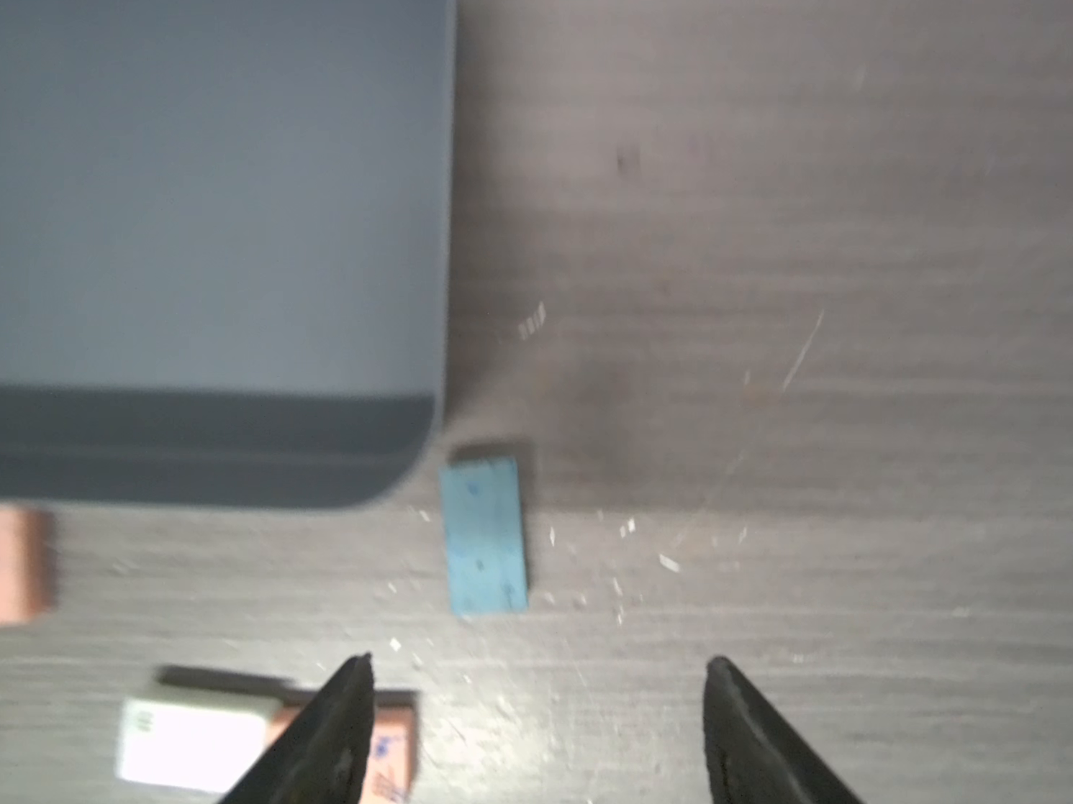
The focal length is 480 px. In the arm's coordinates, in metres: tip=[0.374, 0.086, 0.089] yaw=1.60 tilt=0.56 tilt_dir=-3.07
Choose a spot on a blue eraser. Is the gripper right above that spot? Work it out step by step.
Blue eraser: at (486, 564)
Where the gripper would land: (560, 583)
Error right in the image ≈ -0.025 m
Error up in the image ≈ 0.007 m
Image right, in the arm's axes = (cos(yaw), sin(yaw)) = (cos(1.60), sin(1.60)) = (-0.029, 1.000)
Image up, in the arm's axes = (-sin(yaw), cos(yaw)) = (-1.000, -0.029)
Move = error right × image right + error up × image up = -0.025 × (-0.029, 1.000) + 0.007 × (-1.000, -0.029) = (-0.006, -0.025) m
Target = tip + move = (0.374, 0.086) + (-0.006, -0.025) = (0.368, 0.061) m
Distance to move = √((-0.006)² + (-0.025)²) = 0.026 m
Lined up (within 0.02 m)? 0.026 ≥ 0.02, so no
